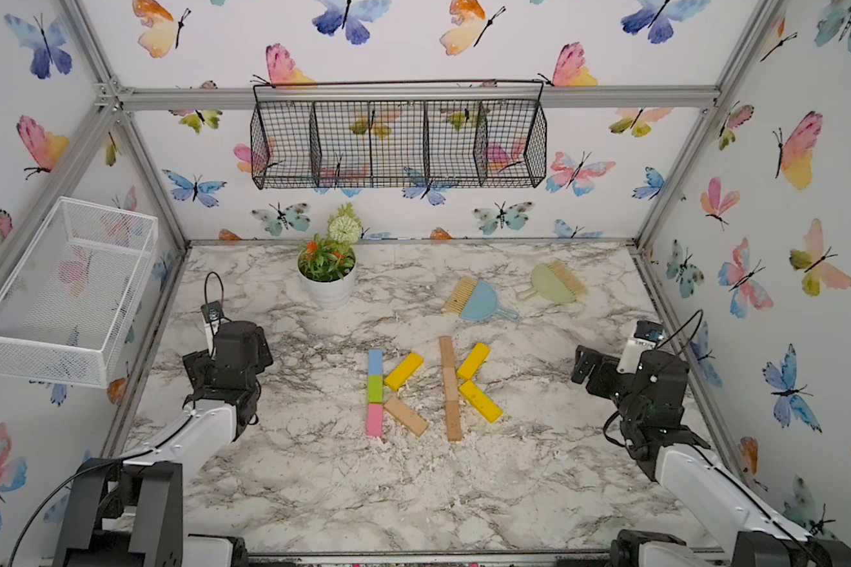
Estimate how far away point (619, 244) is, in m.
1.232
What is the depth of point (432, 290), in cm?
113.8
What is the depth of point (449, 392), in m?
0.963
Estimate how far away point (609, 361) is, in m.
0.784
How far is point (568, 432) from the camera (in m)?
0.923
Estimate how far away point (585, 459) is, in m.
0.888
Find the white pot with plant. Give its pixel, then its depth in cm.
(327, 263), 97.5 cm
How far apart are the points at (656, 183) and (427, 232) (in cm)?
55.2
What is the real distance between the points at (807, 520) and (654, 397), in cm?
40.2
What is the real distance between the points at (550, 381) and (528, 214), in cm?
44.1
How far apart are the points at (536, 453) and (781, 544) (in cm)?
45.9
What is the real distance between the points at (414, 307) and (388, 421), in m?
0.283
